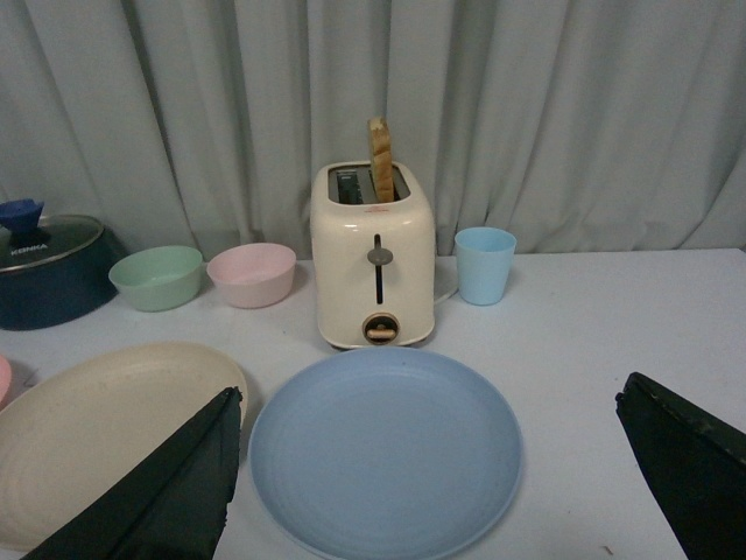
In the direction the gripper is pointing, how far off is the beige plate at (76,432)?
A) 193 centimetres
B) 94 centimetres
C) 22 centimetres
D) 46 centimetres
C)

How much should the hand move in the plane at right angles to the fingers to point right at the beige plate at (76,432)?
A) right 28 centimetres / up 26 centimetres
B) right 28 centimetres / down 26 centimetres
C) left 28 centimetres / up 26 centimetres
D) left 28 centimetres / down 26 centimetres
D)

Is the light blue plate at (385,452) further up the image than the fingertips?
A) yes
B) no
B)

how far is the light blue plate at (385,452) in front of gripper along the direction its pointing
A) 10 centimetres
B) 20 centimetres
B)

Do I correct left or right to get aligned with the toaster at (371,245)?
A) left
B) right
A)

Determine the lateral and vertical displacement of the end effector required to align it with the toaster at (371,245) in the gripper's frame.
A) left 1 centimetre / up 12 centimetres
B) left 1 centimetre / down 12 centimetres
B)

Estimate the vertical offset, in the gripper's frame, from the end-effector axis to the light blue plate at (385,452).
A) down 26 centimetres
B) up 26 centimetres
A)

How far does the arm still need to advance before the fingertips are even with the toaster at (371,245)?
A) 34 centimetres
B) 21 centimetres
A)

